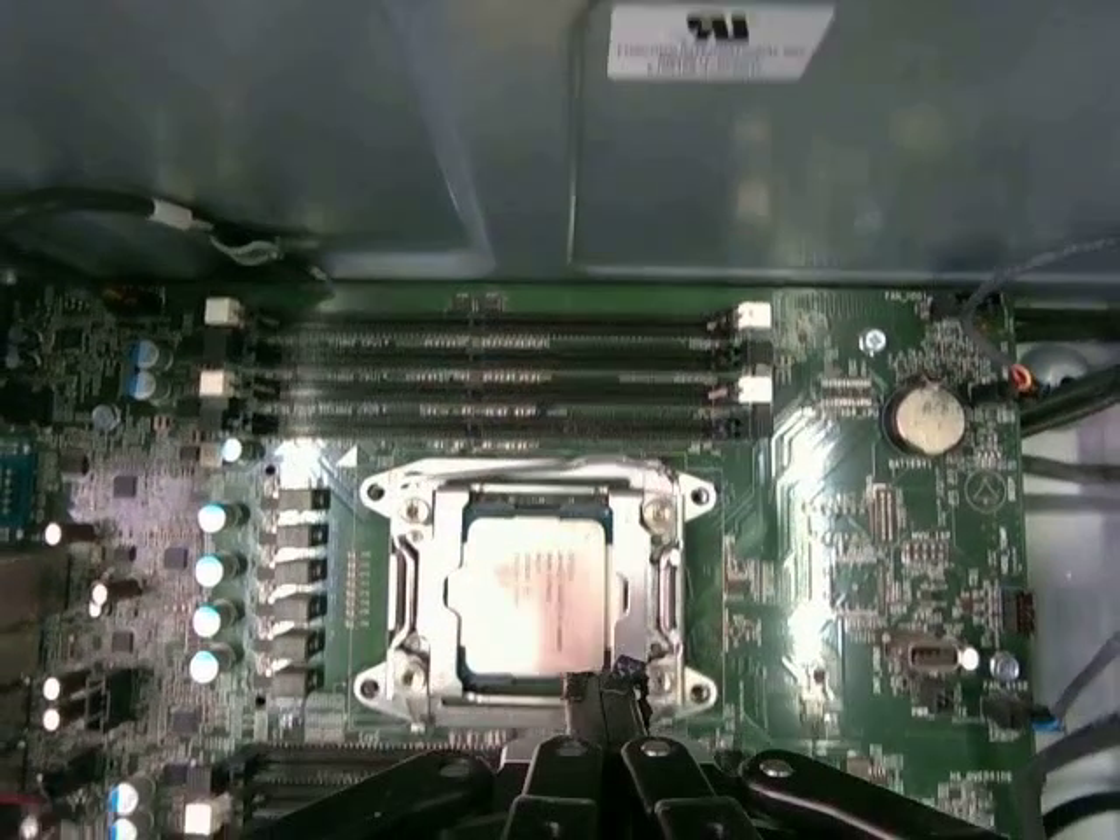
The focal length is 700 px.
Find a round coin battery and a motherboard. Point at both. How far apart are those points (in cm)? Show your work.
Round coin battery: at (923, 417), depth ≈ 20.1 cm
Motherboard: at (856, 524), depth ≈ 20.4 cm
Offset in the image plane ≈ 3.6 cm
Depth offset = 20.4 - 20.1 = 0.3 cm
Total distance = √(offset in the image plane² + depth offset²) = √(3.6² + 0.3²) = 3.6 cm
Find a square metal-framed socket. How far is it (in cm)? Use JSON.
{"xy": [408, 576], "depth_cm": 19.9}
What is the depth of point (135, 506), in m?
0.205
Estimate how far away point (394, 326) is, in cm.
20.8
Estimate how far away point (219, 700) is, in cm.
20.0
